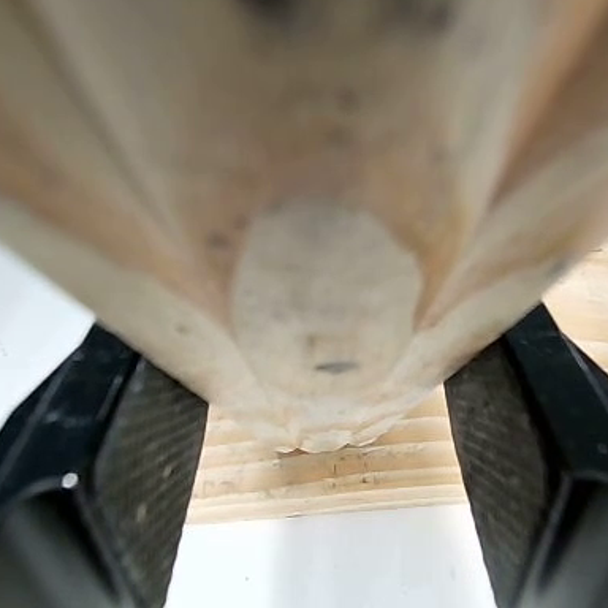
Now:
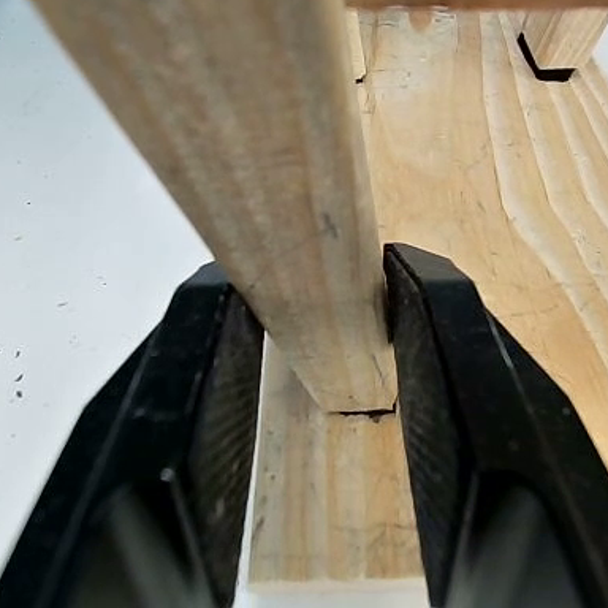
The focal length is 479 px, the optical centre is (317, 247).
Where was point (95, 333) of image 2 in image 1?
out of view
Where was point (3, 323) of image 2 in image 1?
out of view
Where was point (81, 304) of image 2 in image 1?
out of view
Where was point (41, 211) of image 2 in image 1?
out of view
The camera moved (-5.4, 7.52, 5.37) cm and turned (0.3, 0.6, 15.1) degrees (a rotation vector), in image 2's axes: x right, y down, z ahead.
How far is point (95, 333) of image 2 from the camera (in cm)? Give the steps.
Same point in image 1: out of view, so can't triangulate
Estimated depth ≈ 15.1 cm
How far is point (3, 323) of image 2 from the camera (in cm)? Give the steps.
Same point in image 1: out of view, so can't triangulate
Estimated depth ≈ 15.6 cm
